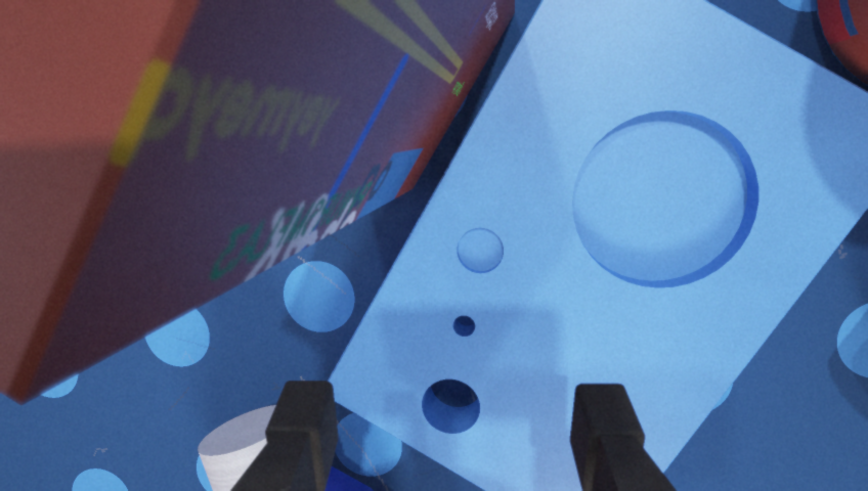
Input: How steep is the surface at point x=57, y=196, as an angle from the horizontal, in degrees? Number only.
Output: 0
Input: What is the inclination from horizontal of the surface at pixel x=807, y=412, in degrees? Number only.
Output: 0
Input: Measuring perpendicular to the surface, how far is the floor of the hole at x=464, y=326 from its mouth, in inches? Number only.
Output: 0.4
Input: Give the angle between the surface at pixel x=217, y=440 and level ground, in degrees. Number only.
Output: 90
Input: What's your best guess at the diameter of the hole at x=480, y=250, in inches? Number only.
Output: 0.5
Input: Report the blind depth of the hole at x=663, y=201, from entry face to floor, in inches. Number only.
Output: 0.3
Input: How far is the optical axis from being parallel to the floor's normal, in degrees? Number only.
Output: 14
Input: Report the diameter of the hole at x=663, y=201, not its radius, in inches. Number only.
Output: 2.0
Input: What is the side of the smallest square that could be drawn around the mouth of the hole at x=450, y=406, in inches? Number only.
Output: 0.7
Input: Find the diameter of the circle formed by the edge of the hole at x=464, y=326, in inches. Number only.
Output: 0.3
